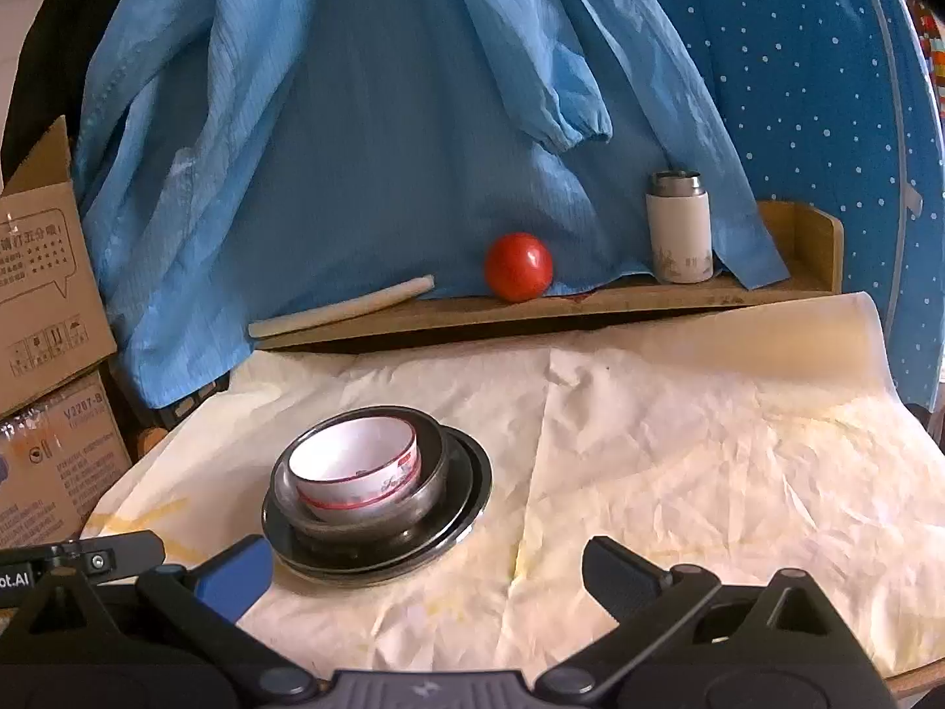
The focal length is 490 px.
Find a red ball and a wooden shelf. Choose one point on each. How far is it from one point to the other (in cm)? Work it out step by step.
Red ball: at (517, 266), depth ≈ 45.3 cm
Wooden shelf: at (617, 299), depth ≈ 43.4 cm
Offset across the image ≈ 10.1 cm
Depth offset = 45.3 - 43.4 = 1.9 cm
Total distance = sqrt(offset across the image^2 + depth offset^2) = sqrt(10.1^2 + 1.9^2) = 10.3 cm
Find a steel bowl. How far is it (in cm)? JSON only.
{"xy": [430, 456], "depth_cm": 31.4}
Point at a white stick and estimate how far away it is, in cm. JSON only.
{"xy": [343, 309], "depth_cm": 55.4}
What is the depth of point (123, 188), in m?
0.371
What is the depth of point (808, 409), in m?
0.316
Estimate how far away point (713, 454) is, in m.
0.313
